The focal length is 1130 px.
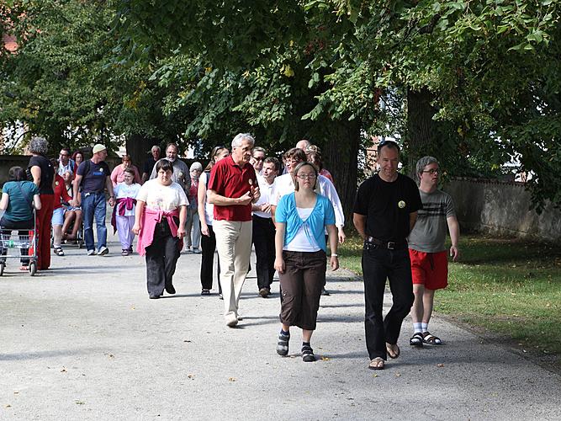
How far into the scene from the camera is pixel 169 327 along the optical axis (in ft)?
34.5

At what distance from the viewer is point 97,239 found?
1870 centimetres

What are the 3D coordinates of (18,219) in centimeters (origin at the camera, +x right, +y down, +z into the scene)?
(-351, 12, 1515)

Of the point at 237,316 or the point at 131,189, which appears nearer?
the point at 237,316

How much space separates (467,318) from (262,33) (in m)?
3.56

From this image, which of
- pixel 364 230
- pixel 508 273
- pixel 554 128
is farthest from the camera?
pixel 508 273

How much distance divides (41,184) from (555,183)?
26.5 ft

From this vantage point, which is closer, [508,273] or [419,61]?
[419,61]

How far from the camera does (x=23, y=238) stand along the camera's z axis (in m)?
15.2

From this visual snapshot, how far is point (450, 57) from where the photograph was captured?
452 inches

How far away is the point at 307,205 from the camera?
9.29 m

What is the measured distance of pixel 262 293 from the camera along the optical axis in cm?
1308

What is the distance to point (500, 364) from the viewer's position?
8.81m

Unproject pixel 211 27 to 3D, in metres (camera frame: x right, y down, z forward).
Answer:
(-0.67, -1.77, 10.97)

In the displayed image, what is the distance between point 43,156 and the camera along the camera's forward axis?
16.0 meters

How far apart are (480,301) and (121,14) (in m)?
5.32

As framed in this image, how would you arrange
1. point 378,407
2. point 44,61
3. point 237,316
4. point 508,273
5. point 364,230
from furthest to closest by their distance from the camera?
1. point 44,61
2. point 508,273
3. point 237,316
4. point 364,230
5. point 378,407

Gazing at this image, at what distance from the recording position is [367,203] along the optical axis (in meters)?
8.78

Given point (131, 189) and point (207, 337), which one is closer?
point (207, 337)

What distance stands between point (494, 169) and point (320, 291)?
9.49 m

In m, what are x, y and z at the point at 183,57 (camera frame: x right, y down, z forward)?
(-1.90, -2.99, 22.21)

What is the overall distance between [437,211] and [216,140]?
22594 mm

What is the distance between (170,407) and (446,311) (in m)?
5.66
